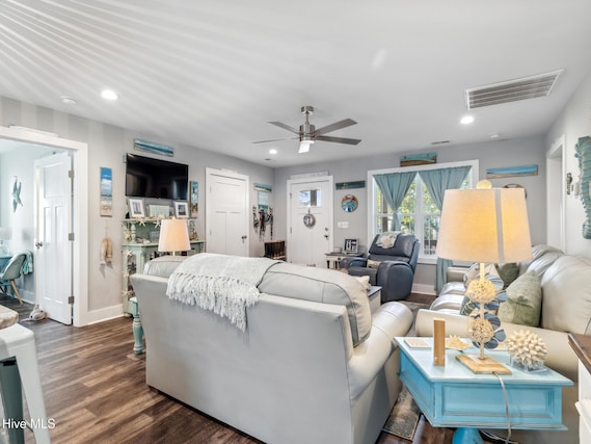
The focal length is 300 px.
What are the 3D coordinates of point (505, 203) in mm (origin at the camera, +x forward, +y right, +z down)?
(1210, 849, -76)

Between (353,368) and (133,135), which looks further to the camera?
(133,135)

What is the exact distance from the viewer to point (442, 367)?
1.28m

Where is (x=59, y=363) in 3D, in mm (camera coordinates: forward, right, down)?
(2536, -2030, 1215)

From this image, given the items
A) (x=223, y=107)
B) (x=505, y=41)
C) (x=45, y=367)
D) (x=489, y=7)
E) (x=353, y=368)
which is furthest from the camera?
(x=223, y=107)

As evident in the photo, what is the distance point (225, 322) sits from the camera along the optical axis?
1.57 m

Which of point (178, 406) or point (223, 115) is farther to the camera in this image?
point (223, 115)

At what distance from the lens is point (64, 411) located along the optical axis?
74.8 inches

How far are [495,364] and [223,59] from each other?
2.55m

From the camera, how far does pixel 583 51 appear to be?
7.22 feet

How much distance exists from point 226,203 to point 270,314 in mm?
4476

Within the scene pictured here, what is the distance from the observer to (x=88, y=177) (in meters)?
3.59

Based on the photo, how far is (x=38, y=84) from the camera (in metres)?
2.68

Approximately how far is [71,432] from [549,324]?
107 inches

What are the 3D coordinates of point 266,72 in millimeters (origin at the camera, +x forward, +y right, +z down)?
(2496, -246, -1259)

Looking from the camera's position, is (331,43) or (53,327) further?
(53,327)

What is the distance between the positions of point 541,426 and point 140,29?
2947mm

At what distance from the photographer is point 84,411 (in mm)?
1903

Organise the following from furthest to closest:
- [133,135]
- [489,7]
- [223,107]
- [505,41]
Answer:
[133,135] → [223,107] → [505,41] → [489,7]

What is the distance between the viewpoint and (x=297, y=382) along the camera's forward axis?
1398 mm

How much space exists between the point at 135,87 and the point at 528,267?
394 centimetres

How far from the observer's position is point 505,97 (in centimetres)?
299

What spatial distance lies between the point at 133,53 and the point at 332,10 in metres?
1.49
